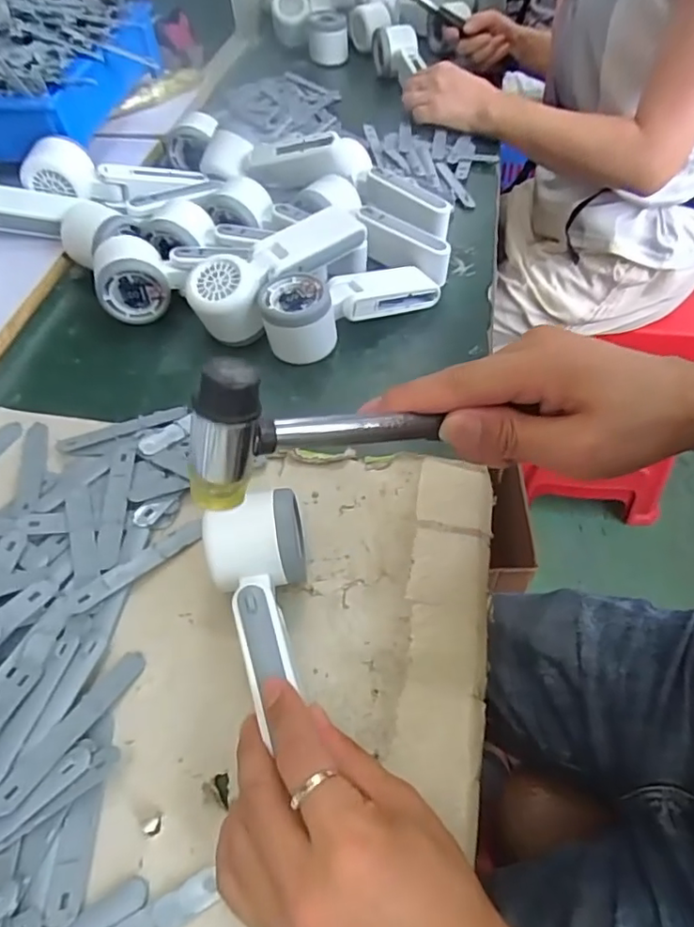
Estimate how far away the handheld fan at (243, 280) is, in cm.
49.4
